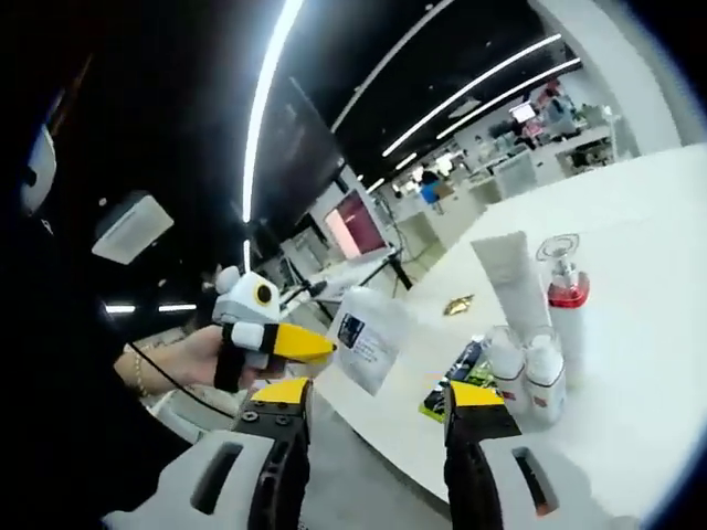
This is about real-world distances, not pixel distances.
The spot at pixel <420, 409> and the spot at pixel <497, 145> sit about 5148 millimeters from each other.
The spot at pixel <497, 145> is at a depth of 3689 millimeters.
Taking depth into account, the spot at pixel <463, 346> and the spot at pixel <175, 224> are 3976 millimeters apart.
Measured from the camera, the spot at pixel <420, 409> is 289 millimeters away.
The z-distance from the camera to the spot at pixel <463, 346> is 357 millimeters.
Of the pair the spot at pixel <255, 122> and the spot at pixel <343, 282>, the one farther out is the spot at pixel <255, 122>.
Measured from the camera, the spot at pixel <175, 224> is 2627 millimeters away.
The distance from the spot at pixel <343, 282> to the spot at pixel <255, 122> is 2074 millimeters.
